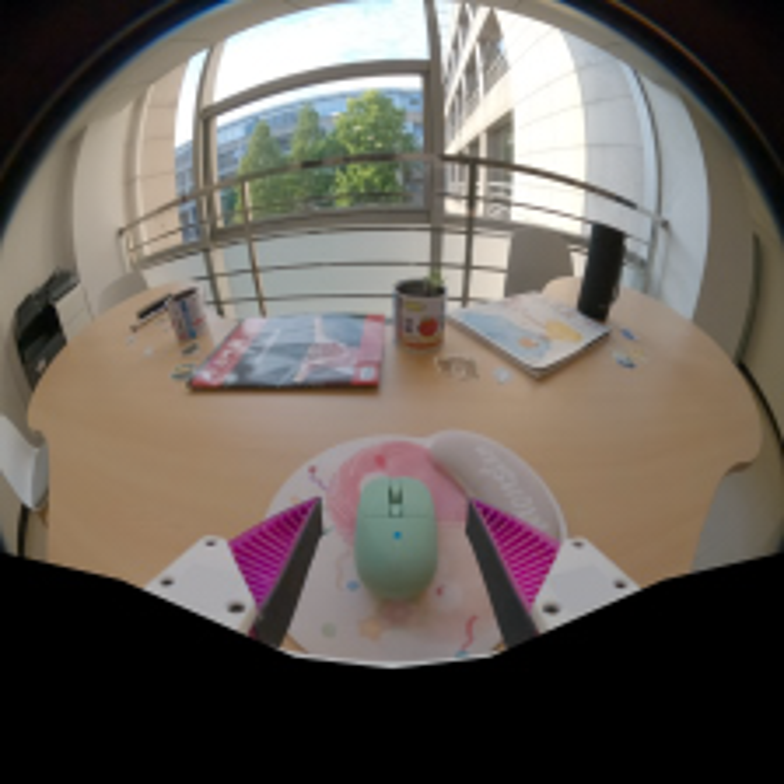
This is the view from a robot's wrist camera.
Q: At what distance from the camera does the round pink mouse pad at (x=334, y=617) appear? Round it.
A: 17 centimeters
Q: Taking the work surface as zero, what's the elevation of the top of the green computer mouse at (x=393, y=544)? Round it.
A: 5 centimeters
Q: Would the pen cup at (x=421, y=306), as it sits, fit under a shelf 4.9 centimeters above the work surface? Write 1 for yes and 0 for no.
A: 0
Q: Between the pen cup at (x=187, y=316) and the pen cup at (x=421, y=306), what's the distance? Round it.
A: 43 centimeters
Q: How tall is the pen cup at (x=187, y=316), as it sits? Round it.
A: 8 centimeters
